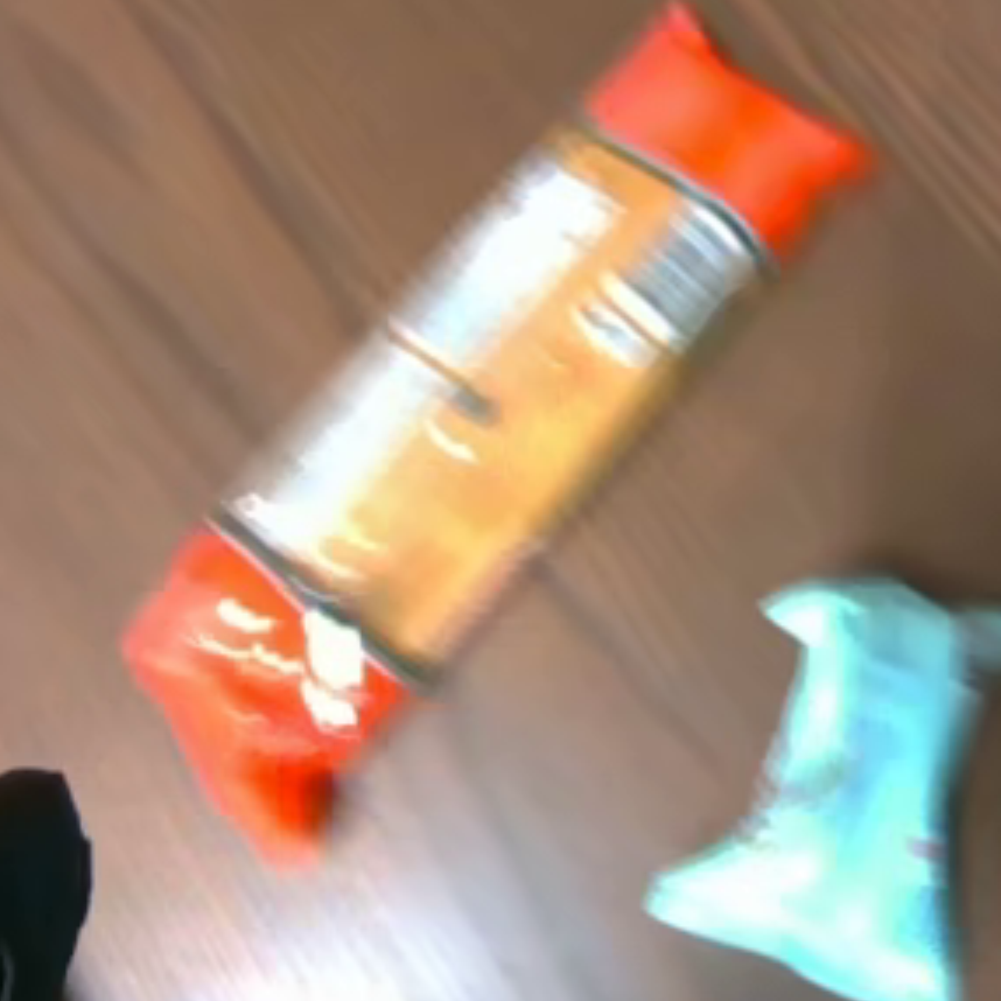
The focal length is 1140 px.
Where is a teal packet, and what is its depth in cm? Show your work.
Position in the image: (817, 887)
Edge pixels: (798, 971), (929, 602)
Span in pixels = √((929 − 798)² + (971 − 602)²) = 392 px
Actual span ≈ 10.9 cm
Distance = focal length × actual span / span in pixels = 1140 × 10.9 / 392 = 31.7 cm
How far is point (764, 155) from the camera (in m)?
0.39
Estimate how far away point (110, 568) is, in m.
0.39
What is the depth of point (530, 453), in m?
0.36
